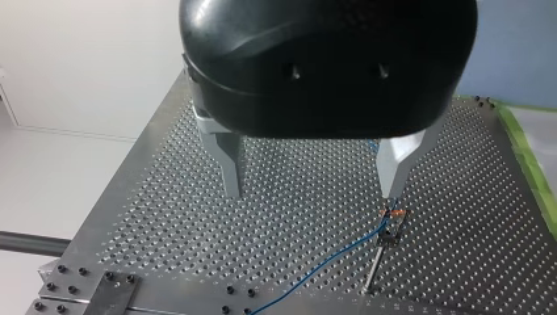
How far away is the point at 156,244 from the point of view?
61.9 cm

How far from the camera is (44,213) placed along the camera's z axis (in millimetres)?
1542

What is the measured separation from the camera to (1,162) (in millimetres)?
1745

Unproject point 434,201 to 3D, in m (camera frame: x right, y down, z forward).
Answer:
(0.280, 0.058, 0.740)

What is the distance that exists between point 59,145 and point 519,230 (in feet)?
6.121

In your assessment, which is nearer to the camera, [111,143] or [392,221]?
[392,221]

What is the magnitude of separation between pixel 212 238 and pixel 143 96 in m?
1.262

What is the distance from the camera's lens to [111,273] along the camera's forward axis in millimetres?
567

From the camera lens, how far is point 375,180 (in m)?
0.775

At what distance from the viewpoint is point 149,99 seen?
5.661ft

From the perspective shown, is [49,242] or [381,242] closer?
[381,242]

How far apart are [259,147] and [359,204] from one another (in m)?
0.241

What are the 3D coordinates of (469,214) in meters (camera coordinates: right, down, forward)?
(0.335, 0.080, 0.720)

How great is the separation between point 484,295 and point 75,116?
1820mm

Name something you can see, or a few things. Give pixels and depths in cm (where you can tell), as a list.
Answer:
- blue cable (315,269)
- clip post (386,236): 50.2 cm

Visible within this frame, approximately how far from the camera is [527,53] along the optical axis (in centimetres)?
100.1

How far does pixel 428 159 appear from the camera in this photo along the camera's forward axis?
2.753ft

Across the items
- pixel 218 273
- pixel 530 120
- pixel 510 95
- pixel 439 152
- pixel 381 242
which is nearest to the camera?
pixel 381 242
